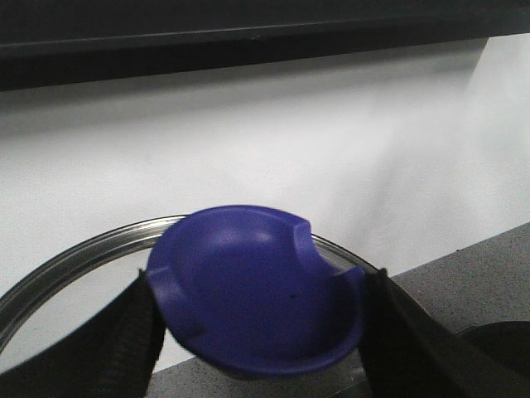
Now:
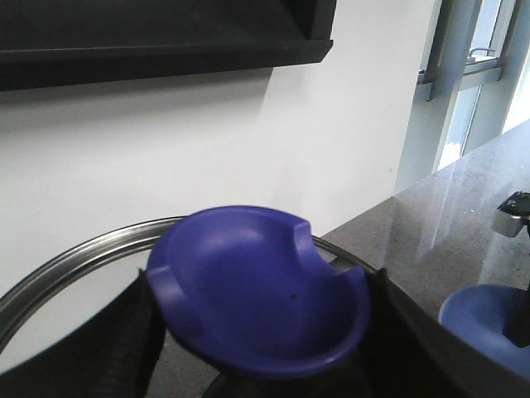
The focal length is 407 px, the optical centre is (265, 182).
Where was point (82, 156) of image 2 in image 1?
[305, 125]
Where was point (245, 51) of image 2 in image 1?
[480, 19]
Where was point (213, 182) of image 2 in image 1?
[410, 159]
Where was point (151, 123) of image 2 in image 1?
[363, 97]
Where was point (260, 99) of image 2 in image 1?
[470, 74]
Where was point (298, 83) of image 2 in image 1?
[513, 56]
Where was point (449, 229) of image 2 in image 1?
out of view
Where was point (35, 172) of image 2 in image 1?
[270, 137]
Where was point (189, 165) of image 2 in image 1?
[390, 140]
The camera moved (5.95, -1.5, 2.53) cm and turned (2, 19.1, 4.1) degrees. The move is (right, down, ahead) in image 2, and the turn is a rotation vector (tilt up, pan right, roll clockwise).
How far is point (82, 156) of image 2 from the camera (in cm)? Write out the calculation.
Same point in image 1: (305, 125)
Lens distortion: small
Corrected for the turn = (305, 125) rotated by (-2, -19.1, -4.1) degrees = (164, 141)
Disparity in x = 164 - 82 = 82 px
Pixels from centre = 164 - 265 = -101 px
Depth = (focal length * move right - pixels from centre * move ahead) / disparity = (407 * 5.95 - (-101) * 2.53) / 82 = (2421.65 - (-255.53)) / 82 = 2677.18 / 82 = 32.6 cm
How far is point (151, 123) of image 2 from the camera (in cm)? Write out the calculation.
Same point in image 1: (363, 97)
Lens distortion: small
Corrected for the turn = (363, 97) rotated by (-2, -19.1, -4.1) degrees = (220, 112)
Disparity in x = 220 - 151 = 69 px
Pixels from centre = 220 - 265 = -45 px
Depth = (focal length * move right - pixels from centre * move ahead) / disparity = (407 * 5.95 - (-45) * 2.53) / 69 = (2421.65 - (-113.85)) / 69 = 2535.5 / 69 = 36.7 cm
